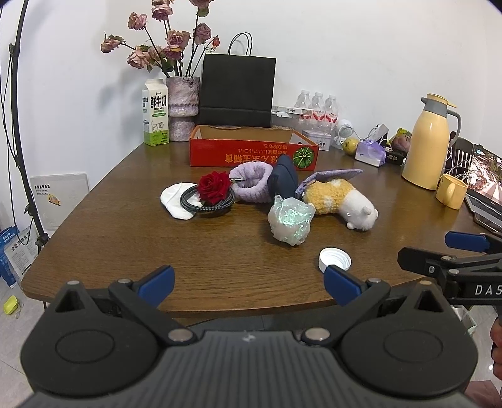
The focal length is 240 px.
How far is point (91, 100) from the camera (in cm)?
75.8
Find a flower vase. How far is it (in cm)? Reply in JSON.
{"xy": [182, 88], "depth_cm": 70.4}
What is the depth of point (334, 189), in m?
0.380
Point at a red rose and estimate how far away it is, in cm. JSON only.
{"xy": [213, 186], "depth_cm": 36.4}
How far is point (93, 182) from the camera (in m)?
0.933
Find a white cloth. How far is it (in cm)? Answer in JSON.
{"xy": [171, 196], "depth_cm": 37.9}
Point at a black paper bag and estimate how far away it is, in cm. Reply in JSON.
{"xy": [237, 84], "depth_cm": 73.6}
